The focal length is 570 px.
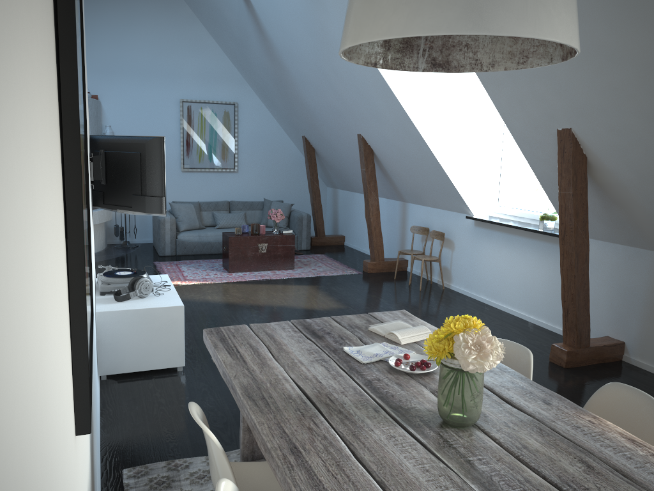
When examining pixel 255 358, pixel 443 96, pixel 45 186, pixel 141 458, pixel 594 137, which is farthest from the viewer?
pixel 443 96

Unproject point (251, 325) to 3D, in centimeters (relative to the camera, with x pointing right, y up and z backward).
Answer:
(-38, -40, -286)

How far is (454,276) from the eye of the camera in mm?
6938

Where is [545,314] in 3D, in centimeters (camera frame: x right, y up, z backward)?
(213, -68, -553)

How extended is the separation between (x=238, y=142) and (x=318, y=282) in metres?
3.89

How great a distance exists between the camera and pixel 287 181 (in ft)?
34.1

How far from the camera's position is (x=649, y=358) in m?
4.49

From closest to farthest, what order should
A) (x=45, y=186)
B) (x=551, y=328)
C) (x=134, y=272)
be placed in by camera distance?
(x=45, y=186)
(x=134, y=272)
(x=551, y=328)

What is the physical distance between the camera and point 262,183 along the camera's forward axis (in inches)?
403

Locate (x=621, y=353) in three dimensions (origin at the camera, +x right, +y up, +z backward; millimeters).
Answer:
(2437, -897, -4693)

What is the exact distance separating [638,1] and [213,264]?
618cm

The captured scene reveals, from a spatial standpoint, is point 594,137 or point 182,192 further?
point 182,192

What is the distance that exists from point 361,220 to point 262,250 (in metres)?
2.27

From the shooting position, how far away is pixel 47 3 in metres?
0.82

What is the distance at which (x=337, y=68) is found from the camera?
653cm

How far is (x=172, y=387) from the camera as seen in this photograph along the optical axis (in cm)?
395

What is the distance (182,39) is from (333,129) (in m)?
3.24

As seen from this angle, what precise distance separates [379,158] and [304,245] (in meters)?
2.38

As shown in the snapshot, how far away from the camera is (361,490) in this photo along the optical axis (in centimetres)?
150

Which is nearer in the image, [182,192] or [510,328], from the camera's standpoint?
[510,328]

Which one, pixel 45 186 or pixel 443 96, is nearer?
pixel 45 186

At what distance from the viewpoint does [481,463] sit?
1.64 metres

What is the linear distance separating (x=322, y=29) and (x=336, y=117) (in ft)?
5.52
